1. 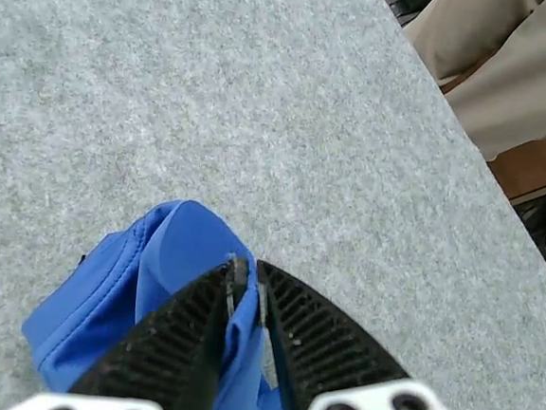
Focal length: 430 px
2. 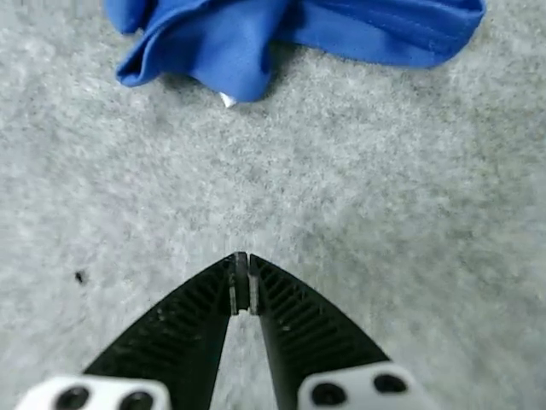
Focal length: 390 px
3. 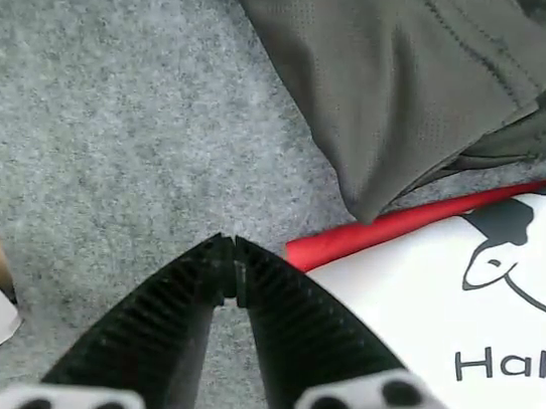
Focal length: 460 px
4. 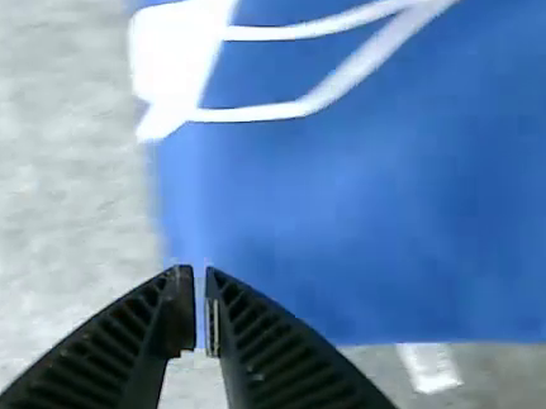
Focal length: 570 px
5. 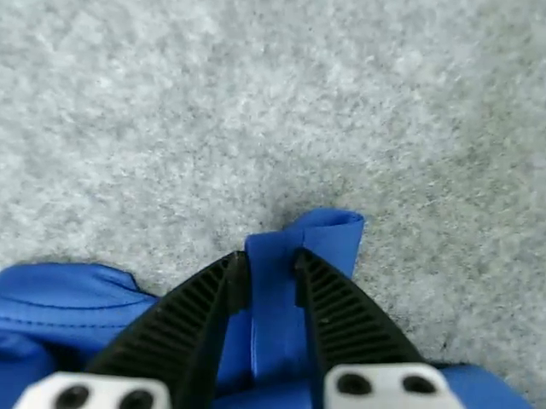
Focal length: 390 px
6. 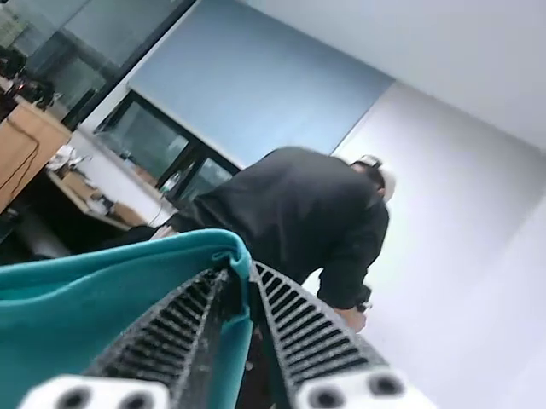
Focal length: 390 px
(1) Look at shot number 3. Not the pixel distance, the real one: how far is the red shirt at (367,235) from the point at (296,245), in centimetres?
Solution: Around 3.2 cm.
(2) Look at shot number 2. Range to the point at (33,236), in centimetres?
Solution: Looks like 17.1 cm.
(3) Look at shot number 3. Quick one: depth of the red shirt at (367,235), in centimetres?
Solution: Its depth is about 20.0 cm.
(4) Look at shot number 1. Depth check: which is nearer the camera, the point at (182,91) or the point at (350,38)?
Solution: The point at (182,91), I think.
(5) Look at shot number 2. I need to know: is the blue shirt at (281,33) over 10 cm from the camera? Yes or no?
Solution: yes
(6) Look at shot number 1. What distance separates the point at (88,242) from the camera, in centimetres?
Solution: It's about 27.9 cm away.
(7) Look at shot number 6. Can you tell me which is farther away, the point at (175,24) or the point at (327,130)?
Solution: The point at (175,24) is further.
